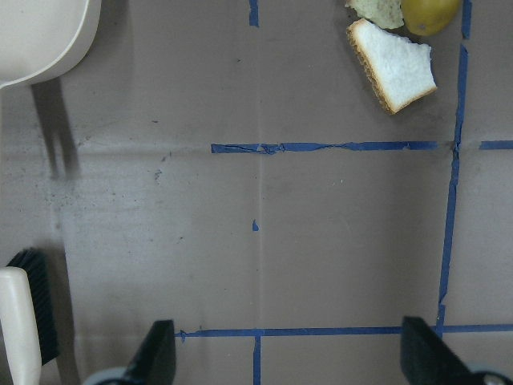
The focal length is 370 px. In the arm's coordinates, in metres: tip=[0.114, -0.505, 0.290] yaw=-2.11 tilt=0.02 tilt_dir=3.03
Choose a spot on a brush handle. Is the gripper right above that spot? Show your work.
Brush handle: pixel (17, 308)
Where the gripper would land: (266, 208)
Offset right in the picture ≈ -0.286 m
Offset up in the picture ≈ -0.100 m
Picture right, in the arm's axes = (cos(yaw), sin(yaw)) = (cos(-2.11), sin(-2.11)) = (-0.513, -0.858)
Picture up, in the arm's axes = (-sin(yaw), cos(yaw)) = (0.858, -0.513)
Move = offset right × picture right + offset up × picture up = -0.286 × (-0.513, -0.858) + (-0.100) × (0.858, -0.513) = (0.061, 0.297) m
Target = tip + move = (0.114, -0.505) + (0.061, 0.297) = (0.175, -0.208) m
Length of the move = √(0.061² + 0.297²) = 0.303 m
Lined up (within 0.02 m)? 0.303 ≥ 0.02, so no
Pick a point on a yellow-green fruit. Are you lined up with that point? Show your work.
Yellow-green fruit: pixel (426, 16)
Where the gripper would land: (266, 208)
Offset right in the picture ≈ 0.160 m
Offset up in the picture ≈ 0.200 m
Picture right, in the arm's axes = (cos(yaw), sin(yaw)) = (cos(-2.11), sin(-2.11)) = (-0.513, -0.858)
Picture up, in the arm's axes = (-sin(yaw), cos(yaw)) = (0.858, -0.513)
Move = offset right × picture right + offset up × picture up = 0.160 × (-0.513, -0.858) + 0.200 × (0.858, -0.513) = (0.090, -0.240) m
Target = tip + move = (0.114, -0.505) + (0.090, -0.240) = (0.204, -0.745) m
Length of the move = √(0.090² + (-0.240)²) = 0.256 m
Lined up (within 0.02 m)? 0.256 ≥ 0.02, so no
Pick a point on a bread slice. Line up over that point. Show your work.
Bread slice: pixel (396, 63)
Where the gripper would land: (266, 208)
Offset right in the picture ≈ 0.144 m
Offset up in the picture ≈ 0.163 m
Picture right, in the arm's axes = (cos(yaw), sin(yaw)) = (cos(-2.11), sin(-2.11)) = (-0.513, -0.858)
Picture up, in the arm's axes = (-sin(yaw), cos(yaw)) = (0.858, -0.513)
Move = offset right × picture right + offset up × picture up = 0.144 × (-0.513, -0.858) + 0.163 × (0.858, -0.513) = (0.066, -0.207) m
Target = tip + move = (0.114, -0.505) + (0.066, -0.207) = (0.180, -0.712) m
Length of the move = √(0.066² + (-0.207)²) = 0.217 m
Lined up before the move (within 0.02 m)? 0.217 ≥ 0.02, so no
